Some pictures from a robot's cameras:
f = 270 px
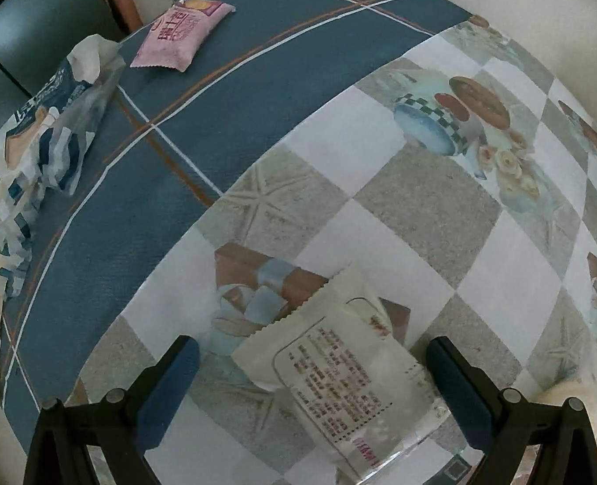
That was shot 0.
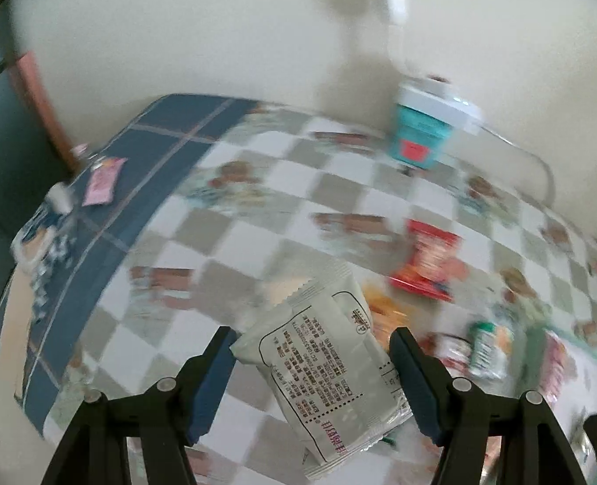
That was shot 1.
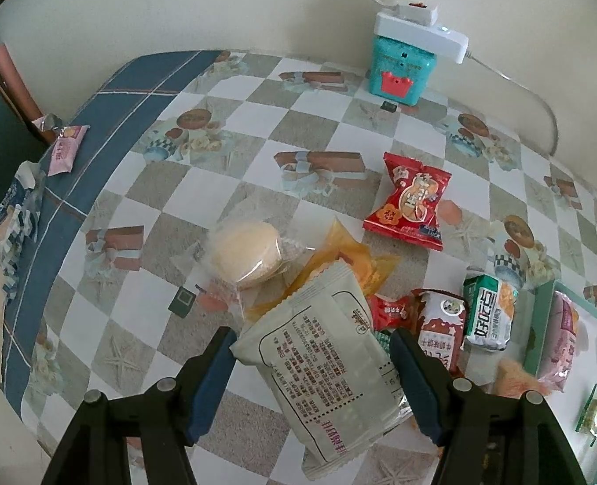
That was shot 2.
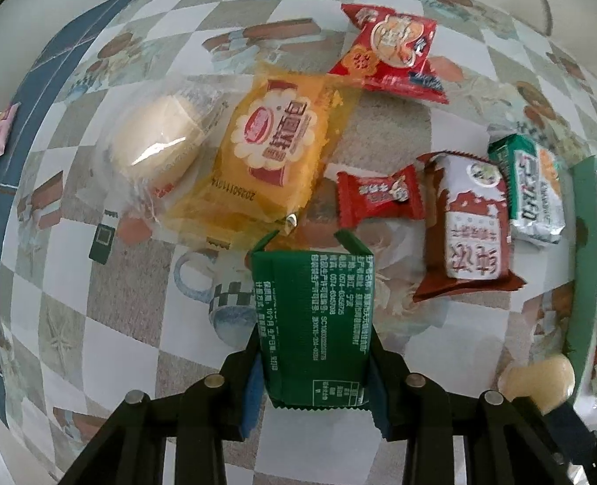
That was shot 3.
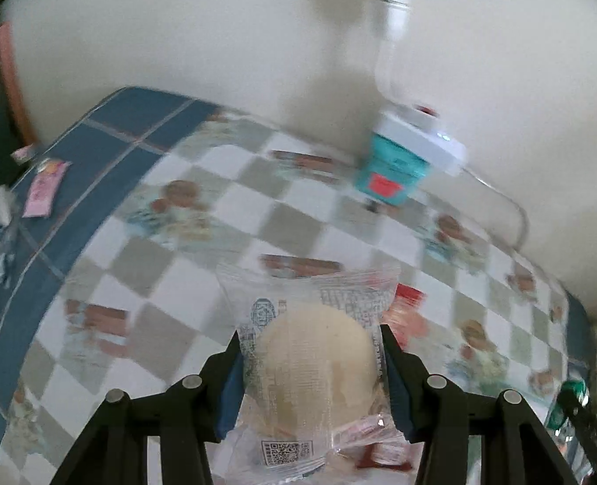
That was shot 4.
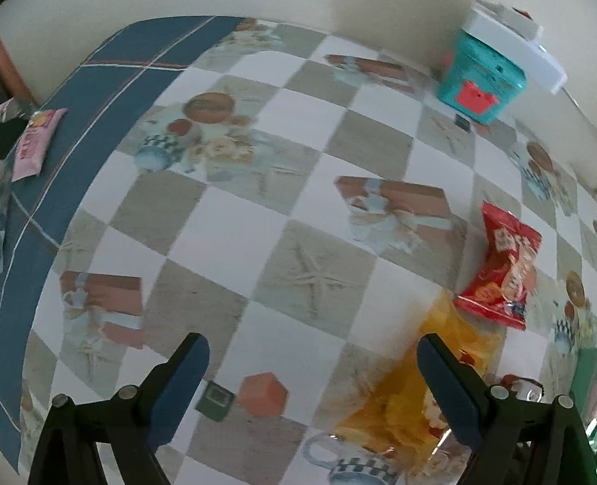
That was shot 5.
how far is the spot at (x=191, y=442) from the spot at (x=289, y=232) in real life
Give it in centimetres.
Roughly 16.1 cm
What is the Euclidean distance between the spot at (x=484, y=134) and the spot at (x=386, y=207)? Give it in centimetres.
Roughly 17.5 cm
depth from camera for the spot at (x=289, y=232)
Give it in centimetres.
Roughly 18.2 cm
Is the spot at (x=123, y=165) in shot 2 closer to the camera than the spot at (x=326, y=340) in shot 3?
No
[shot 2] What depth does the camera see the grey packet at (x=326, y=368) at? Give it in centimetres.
Roughly 9.6 cm
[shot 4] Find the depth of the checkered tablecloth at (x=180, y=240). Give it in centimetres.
Roughly 28.5 cm
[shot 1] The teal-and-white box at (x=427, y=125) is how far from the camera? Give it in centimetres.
Roughly 31.8 cm
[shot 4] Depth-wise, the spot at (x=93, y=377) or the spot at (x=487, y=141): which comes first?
The spot at (x=93, y=377)
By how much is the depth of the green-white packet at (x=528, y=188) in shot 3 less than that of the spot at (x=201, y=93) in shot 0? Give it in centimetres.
4.2 cm
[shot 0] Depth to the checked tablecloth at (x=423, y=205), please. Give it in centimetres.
Roughly 12.2 cm
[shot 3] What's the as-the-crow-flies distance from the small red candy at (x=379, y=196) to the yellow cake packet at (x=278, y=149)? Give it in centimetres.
Roughly 5.3 cm
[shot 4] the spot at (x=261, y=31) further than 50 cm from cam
No
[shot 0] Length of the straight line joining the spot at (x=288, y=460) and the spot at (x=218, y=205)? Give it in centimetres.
Roughly 12.6 cm
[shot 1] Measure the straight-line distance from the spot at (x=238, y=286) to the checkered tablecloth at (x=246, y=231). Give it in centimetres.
Roughly 7.1 cm
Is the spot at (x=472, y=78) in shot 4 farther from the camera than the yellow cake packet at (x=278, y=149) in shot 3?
Yes
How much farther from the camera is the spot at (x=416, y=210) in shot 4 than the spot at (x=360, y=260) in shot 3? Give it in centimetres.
30.1 cm
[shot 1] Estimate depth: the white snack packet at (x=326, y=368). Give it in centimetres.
Roughly 9.9 cm
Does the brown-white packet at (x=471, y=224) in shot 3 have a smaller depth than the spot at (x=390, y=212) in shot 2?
Yes
